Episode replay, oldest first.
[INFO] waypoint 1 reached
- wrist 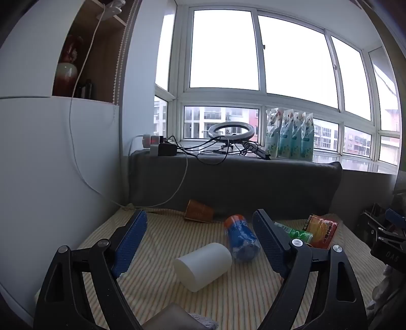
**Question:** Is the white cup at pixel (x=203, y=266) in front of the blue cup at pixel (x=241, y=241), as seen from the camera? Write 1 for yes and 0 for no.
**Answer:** 1

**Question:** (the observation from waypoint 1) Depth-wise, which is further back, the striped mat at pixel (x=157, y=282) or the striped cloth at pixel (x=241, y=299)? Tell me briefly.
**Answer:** The striped mat, I'd say.

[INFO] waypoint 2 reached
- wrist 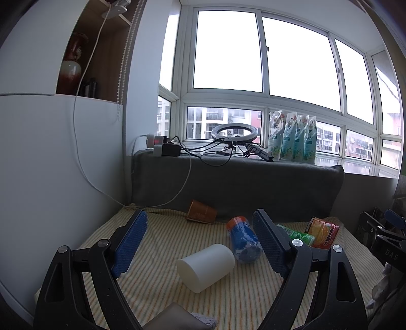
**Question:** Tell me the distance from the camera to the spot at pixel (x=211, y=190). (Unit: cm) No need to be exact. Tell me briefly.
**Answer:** Depth: 50 cm.

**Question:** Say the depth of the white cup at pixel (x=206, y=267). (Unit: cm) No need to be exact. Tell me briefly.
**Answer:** Roughly 22 cm from the viewpoint.

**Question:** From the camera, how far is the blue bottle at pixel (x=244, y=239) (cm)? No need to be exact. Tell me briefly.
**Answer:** It's roughly 31 cm from the lens.

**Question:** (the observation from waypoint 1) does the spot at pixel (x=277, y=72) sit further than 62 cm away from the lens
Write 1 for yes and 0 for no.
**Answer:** 1

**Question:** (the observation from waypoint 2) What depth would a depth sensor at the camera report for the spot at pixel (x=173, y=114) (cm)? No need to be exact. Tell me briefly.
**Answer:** Maybe 118 cm.

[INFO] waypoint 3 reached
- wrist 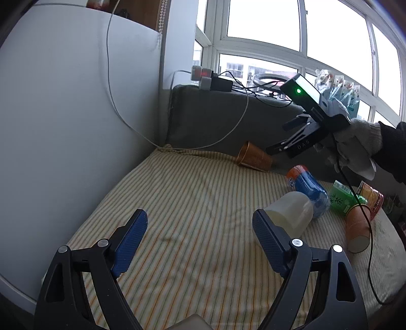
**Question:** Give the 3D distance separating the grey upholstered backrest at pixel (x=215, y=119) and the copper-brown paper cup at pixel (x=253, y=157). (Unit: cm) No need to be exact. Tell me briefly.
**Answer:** My estimate is 15 cm.

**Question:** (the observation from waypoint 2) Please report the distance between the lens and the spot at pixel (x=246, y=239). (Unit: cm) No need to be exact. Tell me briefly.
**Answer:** 30 cm.

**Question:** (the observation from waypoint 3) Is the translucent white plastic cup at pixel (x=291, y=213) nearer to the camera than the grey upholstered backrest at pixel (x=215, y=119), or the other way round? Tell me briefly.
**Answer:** The translucent white plastic cup is the nearer one.

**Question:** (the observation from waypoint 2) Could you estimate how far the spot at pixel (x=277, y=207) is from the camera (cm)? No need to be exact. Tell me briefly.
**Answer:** The spot at pixel (x=277, y=207) sits about 49 cm away.

